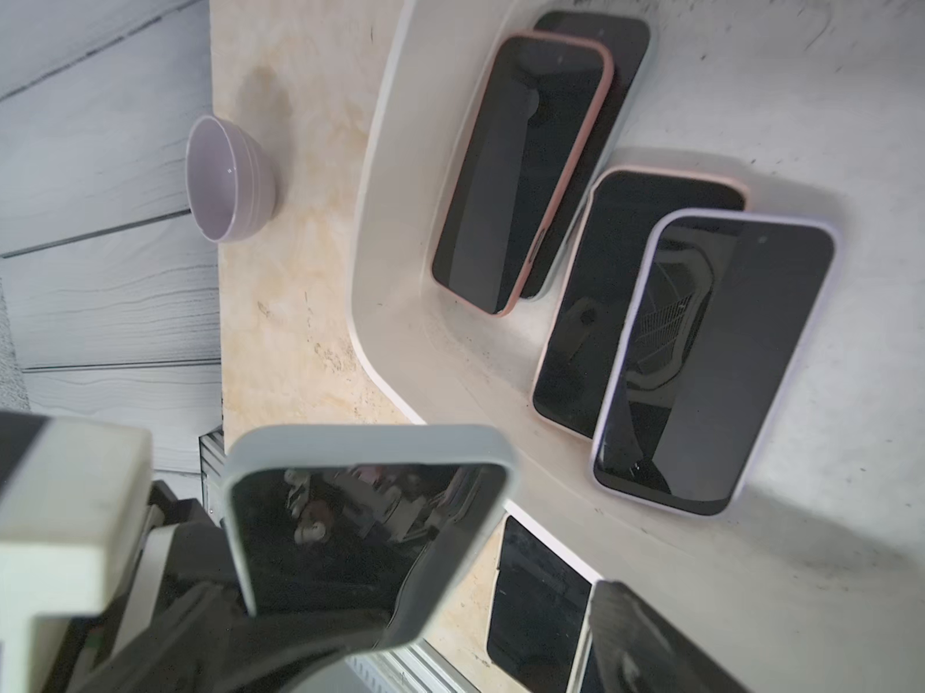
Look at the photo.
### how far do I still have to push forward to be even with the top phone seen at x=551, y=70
20.5 cm.

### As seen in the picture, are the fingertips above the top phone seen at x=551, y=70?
No.

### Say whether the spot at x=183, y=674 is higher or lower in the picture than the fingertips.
Lower.

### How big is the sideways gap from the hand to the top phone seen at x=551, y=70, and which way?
Right 7.8 cm.

